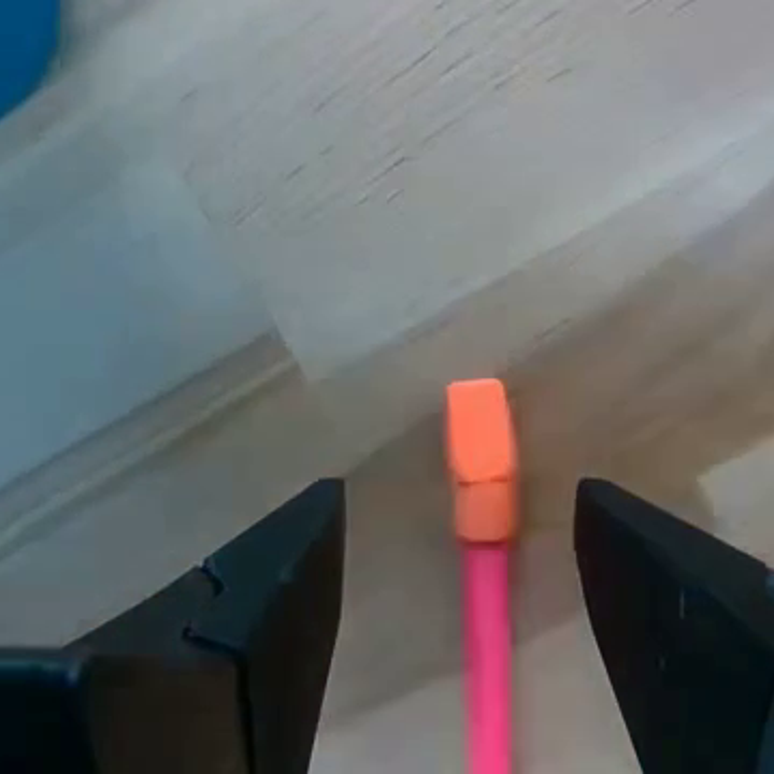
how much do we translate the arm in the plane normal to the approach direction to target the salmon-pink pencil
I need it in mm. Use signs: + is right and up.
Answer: (1, 11)
